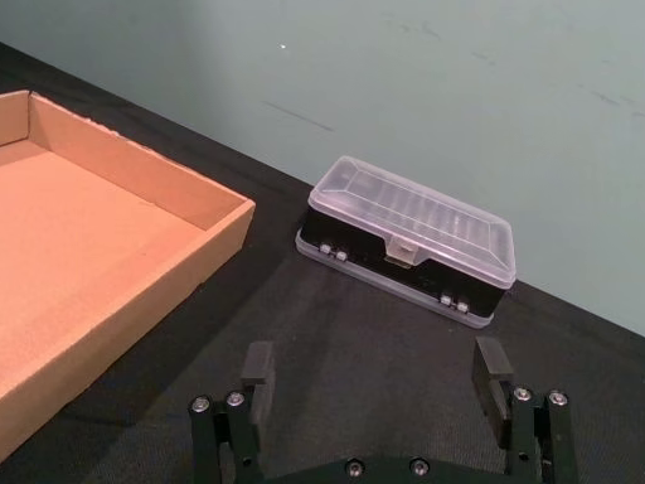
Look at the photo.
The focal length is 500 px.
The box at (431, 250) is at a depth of 34.4 cm.
